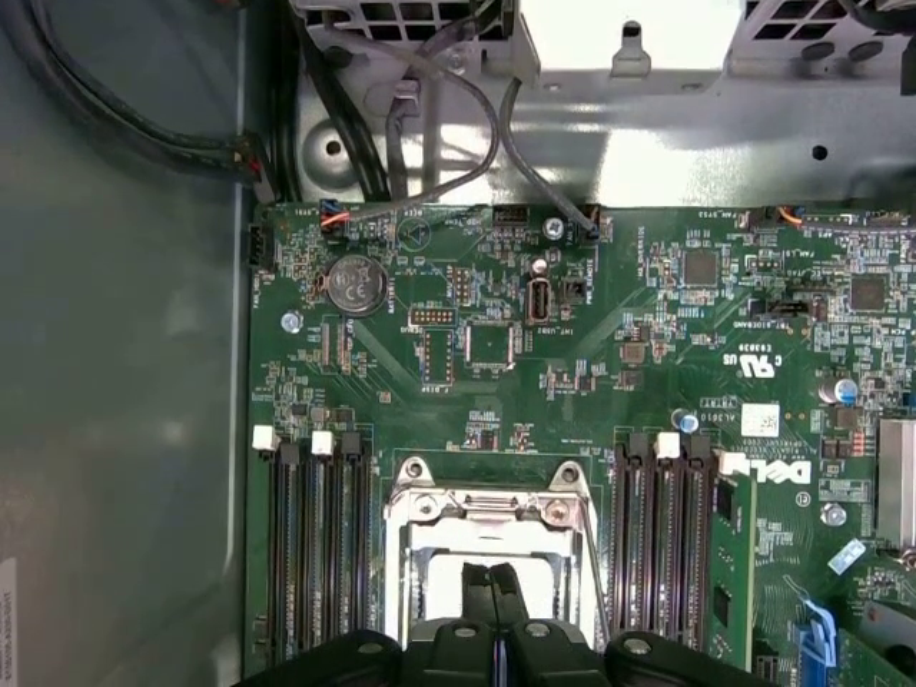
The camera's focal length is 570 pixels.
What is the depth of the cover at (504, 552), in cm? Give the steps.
Physical span ~ 7.6 cm
Edges: (385, 552), (598, 553)
Span in pixels = sqrt((598 - 385)**2 + (553 - 552)**2) = 213 px
Depth = focal length * physical span / span in pixels = 570 * 7.6 / 213 = 20.3 cm
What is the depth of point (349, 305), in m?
0.201
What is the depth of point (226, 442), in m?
0.201
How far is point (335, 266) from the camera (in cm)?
20.1
